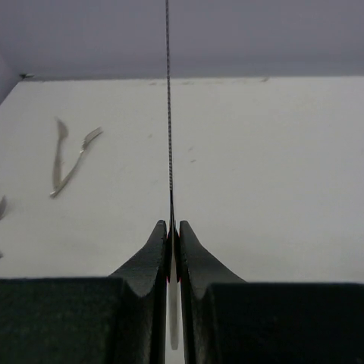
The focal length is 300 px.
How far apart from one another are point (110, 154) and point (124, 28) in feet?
0.886

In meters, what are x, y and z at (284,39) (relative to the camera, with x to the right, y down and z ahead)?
(0.182, -0.255, 0.535)

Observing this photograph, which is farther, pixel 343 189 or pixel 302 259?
pixel 343 189

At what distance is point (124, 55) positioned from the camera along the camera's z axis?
0.672 meters

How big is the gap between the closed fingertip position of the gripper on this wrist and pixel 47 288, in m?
0.117

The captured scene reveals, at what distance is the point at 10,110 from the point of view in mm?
732

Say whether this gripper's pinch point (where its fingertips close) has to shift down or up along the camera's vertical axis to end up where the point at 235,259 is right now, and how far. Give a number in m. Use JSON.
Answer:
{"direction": "down", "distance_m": 0.080}

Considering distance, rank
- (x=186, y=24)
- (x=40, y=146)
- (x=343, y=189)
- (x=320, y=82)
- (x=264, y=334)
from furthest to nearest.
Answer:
(x=40, y=146), (x=186, y=24), (x=320, y=82), (x=343, y=189), (x=264, y=334)

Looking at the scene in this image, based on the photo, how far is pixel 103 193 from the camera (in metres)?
0.508

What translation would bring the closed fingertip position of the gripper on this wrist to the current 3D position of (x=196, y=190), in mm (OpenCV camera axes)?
(25, -7, 315)

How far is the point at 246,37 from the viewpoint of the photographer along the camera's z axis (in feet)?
1.811

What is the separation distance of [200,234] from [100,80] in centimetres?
47.3

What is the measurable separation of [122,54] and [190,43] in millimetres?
169

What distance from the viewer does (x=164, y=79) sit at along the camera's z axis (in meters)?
0.639

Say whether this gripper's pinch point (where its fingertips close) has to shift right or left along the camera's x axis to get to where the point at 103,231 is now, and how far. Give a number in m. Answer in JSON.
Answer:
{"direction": "left", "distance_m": 0.120}

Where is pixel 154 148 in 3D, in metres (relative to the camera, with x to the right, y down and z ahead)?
(-0.050, -0.060, 0.536)

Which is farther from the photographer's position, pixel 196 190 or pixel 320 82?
pixel 320 82

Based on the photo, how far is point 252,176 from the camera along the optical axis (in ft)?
1.486

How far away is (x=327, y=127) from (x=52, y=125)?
1.789ft

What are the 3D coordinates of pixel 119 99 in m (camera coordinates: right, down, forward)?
(-0.134, -0.177, 0.640)

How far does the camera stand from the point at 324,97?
19.76 inches

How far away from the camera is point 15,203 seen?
1.798 feet

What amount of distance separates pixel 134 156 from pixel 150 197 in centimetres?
9.8

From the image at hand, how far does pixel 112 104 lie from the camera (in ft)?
2.094

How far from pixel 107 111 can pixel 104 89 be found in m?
0.081

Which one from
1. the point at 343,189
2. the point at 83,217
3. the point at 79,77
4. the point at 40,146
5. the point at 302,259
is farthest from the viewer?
the point at 79,77

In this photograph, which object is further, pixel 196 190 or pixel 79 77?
pixel 79 77
